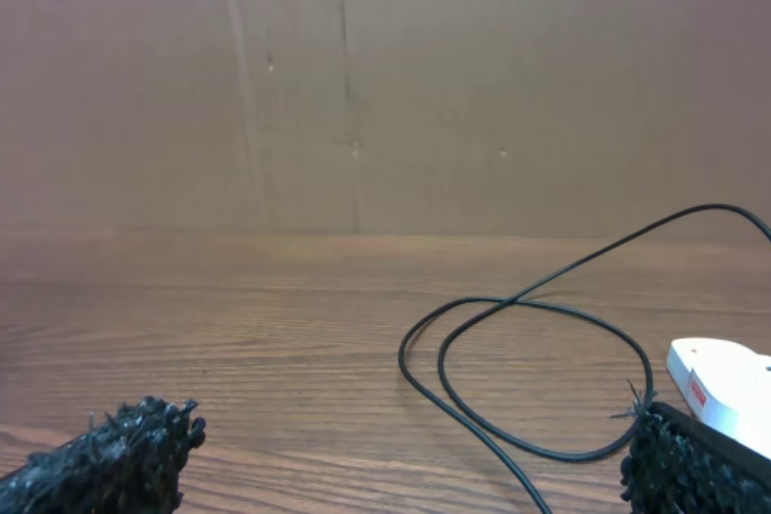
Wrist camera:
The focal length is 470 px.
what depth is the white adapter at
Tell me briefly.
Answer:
Estimated at 266 mm.
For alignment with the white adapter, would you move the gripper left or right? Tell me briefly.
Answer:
Right, I think.
